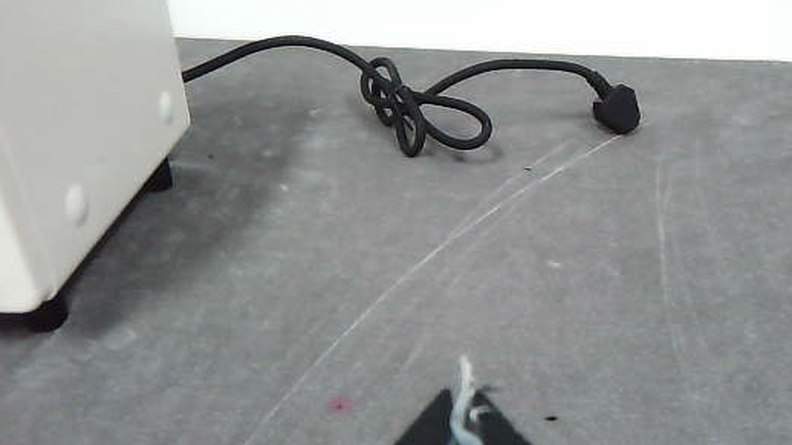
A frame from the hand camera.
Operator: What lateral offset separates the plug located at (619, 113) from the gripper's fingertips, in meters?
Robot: 0.121 m to the right
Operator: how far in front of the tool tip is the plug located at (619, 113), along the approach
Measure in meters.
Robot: About 0.419 m
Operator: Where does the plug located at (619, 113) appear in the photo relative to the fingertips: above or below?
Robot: Above
